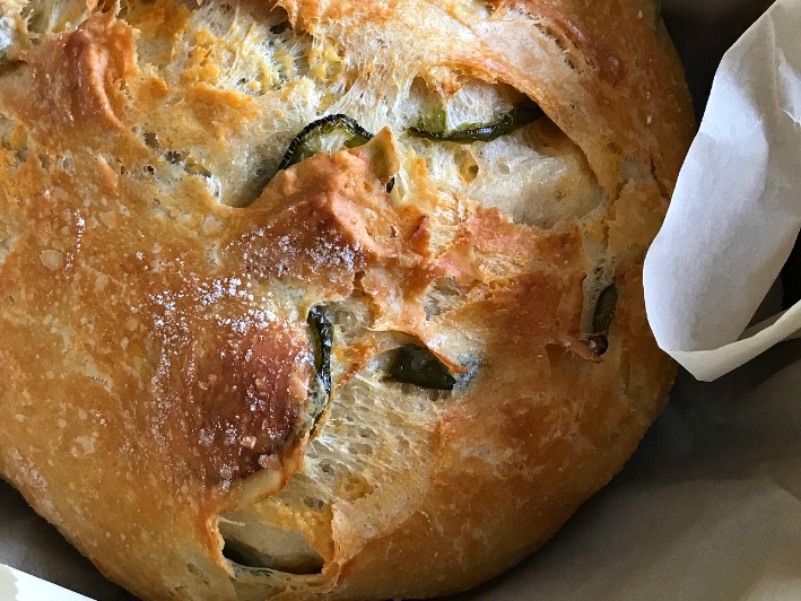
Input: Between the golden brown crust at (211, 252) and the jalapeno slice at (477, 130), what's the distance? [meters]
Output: about 0.067 m
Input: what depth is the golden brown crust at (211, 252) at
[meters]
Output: about 0.401 m
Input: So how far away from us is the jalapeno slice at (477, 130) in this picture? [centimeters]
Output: about 41.1 cm
